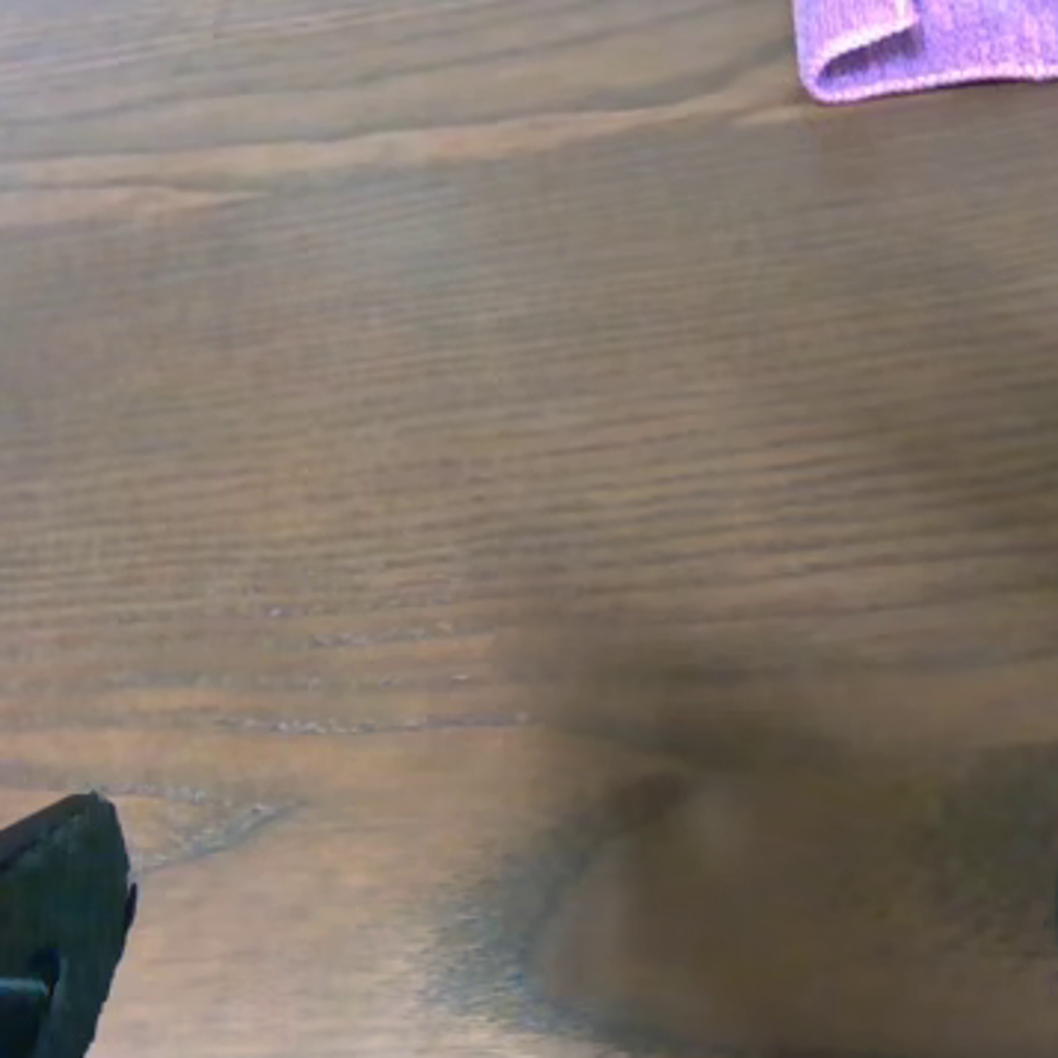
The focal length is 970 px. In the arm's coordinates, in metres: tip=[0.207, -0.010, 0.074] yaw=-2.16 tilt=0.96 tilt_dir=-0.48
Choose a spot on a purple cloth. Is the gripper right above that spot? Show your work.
Purple cloth: at (884, 54)
Going straight down, the gripper lands at: (660, 970)
Error right in the picture: about 0.071 m
Error up in the picture: about 0.230 m
Picture right, in the arm's axes = (cos(yaw), sin(yaw)) = (cos(-2.16), sin(-2.16)) = (-0.556, -0.831)
Picture up, in the arm's axes = (-sin(yaw), cos(yaw)) = (0.831, -0.556)
Move = error right * picture right + error up * picture up = 0.071 * (-0.556, -0.831) + 0.230 * (0.831, -0.556) = (0.152, -0.187) m
Goal = tip + move = (0.207, -0.010) + (0.152, -0.187) = (0.359, -0.197) m
Distance to move = sqrt(0.152^2 + (-0.187)^2) = 0.241 m
Lined up (within 0.02 m)? 0.241 >= 0.02, so no
